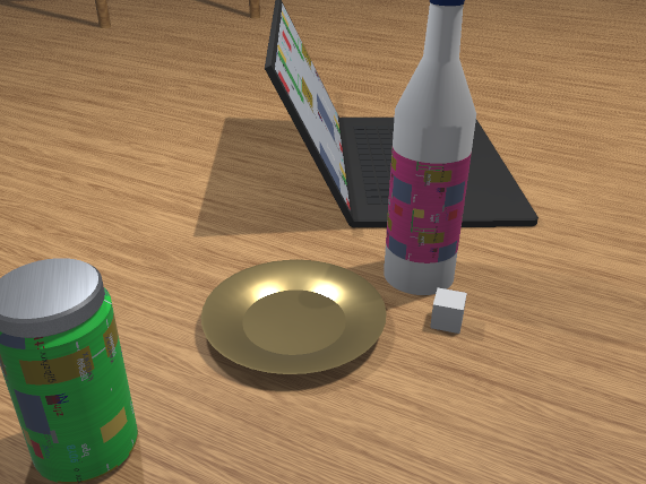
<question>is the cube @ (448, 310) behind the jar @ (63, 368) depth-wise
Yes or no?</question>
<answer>Yes</answer>
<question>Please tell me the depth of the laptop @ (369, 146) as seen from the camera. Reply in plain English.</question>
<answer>In this image, the depth of the laptop @ (369, 146) is roughly 973 millimeters.</answer>
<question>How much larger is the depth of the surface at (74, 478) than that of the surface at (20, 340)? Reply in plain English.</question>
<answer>The extra depth of the surface at (74, 478) over the surface at (20, 340) is 63 millimeters.</answer>
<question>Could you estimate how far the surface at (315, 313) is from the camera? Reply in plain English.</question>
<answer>Seen from the camera, the surface at (315, 313) lies at a depth of 641 millimeters.</answer>
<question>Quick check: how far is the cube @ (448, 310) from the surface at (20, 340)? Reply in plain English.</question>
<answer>The estimated distance from the surface at (20, 340) to the cube @ (448, 310) is 370 millimeters.</answer>
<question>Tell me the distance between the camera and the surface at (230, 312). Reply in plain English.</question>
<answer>Measured from the camera, the surface at (230, 312) is 633 millimeters away.</answer>
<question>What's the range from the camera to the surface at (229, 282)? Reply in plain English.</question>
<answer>The surface at (229, 282) lies at roughly 666 millimeters from the camera.</answer>
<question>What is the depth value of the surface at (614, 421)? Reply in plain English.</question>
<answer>The scene depth at the surface at (614, 421) is 530 millimeters.</answer>
